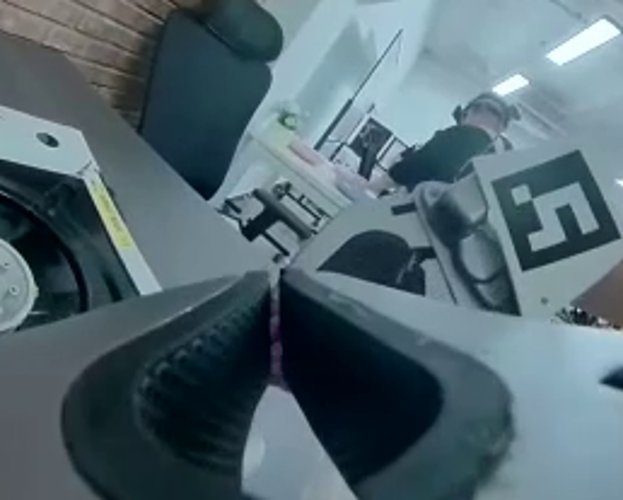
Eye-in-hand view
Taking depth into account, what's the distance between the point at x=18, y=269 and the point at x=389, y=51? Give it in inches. That's roughly 97.9 inches.
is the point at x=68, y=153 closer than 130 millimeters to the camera no
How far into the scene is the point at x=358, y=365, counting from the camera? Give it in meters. Depth: 0.088 meters.
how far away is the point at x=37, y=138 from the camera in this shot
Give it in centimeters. Around 25.7 centimeters.
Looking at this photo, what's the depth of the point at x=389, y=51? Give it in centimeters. Estimated at 217.5 centimeters.
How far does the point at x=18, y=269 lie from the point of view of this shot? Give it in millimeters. Looks like 178 millimeters.
